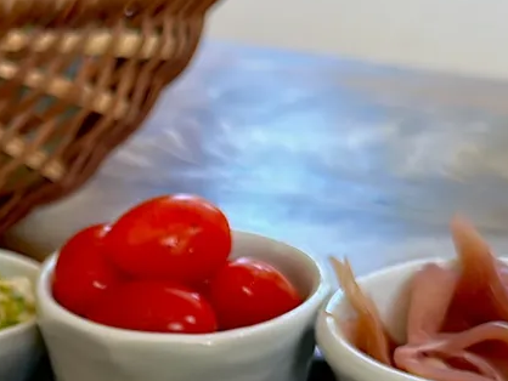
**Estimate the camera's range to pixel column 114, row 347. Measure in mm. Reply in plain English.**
Along the camera's viewing axis, pixel column 114, row 347 is 468 mm out.

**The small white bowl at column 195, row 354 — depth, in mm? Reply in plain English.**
The picture puts the small white bowl at column 195, row 354 at a depth of 461 mm.

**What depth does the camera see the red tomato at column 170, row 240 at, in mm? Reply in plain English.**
In this image, the depth of the red tomato at column 170, row 240 is roughly 484 mm.

